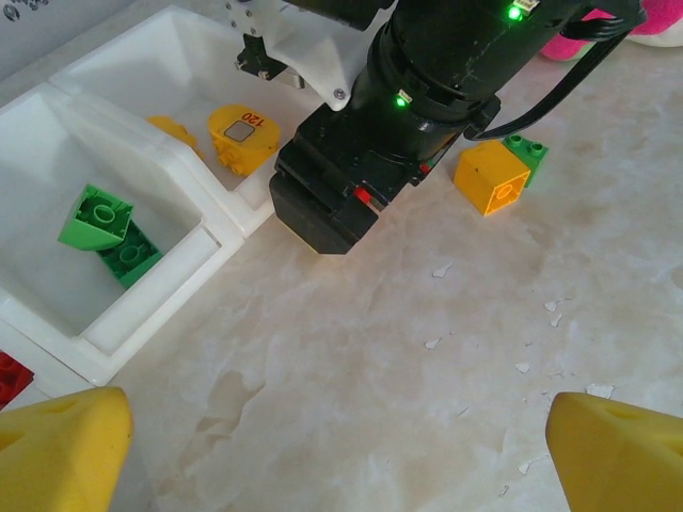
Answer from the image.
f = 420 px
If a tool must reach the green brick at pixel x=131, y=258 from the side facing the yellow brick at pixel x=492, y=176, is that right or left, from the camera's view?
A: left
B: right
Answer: B
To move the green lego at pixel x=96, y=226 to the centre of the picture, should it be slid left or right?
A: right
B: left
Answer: A
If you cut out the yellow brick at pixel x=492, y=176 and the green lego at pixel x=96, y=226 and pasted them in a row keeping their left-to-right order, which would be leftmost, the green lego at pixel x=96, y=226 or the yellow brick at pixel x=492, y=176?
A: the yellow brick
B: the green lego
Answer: B
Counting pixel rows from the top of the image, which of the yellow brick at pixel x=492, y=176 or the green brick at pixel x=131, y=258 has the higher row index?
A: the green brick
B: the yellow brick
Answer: A
